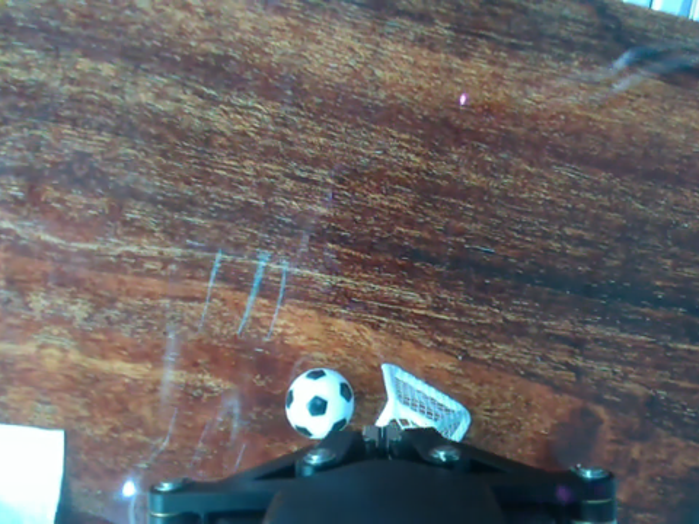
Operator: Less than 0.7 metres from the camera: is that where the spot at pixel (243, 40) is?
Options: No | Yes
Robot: Yes
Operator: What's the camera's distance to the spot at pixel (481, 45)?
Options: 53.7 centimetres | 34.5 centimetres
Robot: 34.5 centimetres
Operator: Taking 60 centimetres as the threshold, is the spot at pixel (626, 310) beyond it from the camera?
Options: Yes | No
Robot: No
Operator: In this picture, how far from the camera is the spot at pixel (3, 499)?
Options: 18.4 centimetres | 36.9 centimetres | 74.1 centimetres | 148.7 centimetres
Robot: 36.9 centimetres
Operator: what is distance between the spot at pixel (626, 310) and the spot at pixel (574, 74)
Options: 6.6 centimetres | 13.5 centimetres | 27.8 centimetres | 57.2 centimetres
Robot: 13.5 centimetres
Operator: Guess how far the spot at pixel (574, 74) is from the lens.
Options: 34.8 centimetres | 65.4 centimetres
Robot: 34.8 centimetres
